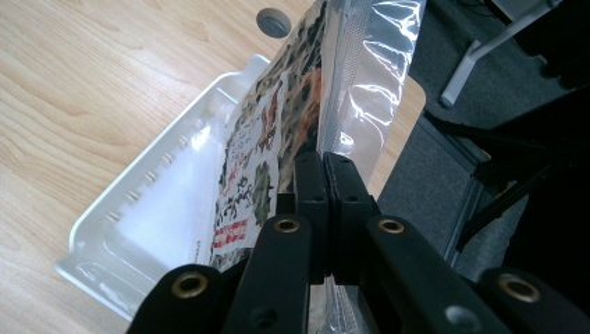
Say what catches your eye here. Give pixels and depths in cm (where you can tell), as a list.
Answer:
- tray [138,209]: 29.6 cm
- bag [292,131]

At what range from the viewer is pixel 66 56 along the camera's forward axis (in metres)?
0.317

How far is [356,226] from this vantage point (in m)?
0.080

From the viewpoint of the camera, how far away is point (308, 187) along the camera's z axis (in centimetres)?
8.7

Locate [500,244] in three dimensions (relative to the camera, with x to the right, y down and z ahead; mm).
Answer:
(833, 308, 1208)

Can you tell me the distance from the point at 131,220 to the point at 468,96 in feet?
4.833

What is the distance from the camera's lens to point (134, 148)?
31.6 cm

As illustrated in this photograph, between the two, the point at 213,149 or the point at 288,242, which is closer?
the point at 288,242

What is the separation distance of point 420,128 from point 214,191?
3.516 feet

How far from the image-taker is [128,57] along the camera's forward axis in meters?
0.339

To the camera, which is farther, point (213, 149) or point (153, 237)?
point (213, 149)

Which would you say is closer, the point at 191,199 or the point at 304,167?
the point at 304,167

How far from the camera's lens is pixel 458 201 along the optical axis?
1.182 m

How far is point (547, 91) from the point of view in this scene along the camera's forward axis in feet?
5.203

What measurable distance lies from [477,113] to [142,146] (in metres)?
1.446

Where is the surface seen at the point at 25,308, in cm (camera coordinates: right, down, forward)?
(-22.8, 12.0, 25.6)

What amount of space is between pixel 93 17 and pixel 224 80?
174 mm

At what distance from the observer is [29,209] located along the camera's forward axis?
27.4 cm
